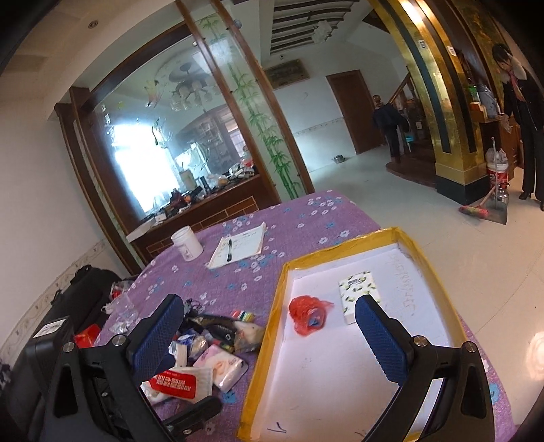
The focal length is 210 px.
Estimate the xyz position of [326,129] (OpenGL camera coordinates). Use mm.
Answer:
(1317, 2384, -4184)

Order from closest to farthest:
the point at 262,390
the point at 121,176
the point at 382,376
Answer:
the point at 382,376
the point at 262,390
the point at 121,176

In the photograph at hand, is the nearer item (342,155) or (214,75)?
(214,75)

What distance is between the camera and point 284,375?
225 millimetres

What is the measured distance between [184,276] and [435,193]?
2403 millimetres

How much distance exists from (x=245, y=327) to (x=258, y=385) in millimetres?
84

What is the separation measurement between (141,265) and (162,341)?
2.023 metres

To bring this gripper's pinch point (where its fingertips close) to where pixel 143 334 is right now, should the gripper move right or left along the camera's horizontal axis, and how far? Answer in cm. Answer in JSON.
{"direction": "left", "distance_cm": 5.3}

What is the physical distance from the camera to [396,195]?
80.82 inches

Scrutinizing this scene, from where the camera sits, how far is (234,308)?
0.390 m

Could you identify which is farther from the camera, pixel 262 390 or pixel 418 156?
pixel 418 156

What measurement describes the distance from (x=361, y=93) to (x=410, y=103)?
193.4 centimetres

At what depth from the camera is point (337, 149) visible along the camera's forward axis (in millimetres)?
4357

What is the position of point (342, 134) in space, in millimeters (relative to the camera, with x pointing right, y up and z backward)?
(1700, 2316, -4212)

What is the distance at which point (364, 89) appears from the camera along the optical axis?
3.687m

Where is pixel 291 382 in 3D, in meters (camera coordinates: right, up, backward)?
(0.029, -0.183, -0.211)

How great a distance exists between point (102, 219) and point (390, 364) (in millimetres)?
2068

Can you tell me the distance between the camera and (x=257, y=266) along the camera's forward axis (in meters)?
0.508

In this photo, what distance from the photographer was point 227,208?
1375 millimetres

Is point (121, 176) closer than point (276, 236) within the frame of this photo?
No

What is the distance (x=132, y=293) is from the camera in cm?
65.9

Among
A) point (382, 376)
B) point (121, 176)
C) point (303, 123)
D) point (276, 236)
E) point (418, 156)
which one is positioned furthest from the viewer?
point (303, 123)

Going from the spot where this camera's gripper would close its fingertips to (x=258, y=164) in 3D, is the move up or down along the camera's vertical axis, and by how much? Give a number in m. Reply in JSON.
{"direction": "up", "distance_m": 0.490}

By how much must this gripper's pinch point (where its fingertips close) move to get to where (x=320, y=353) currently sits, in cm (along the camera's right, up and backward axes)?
(6.7, -11.7, -10.4)

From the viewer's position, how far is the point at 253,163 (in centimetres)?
131.6

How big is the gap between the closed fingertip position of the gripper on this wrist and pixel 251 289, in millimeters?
313

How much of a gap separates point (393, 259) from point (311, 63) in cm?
508.5
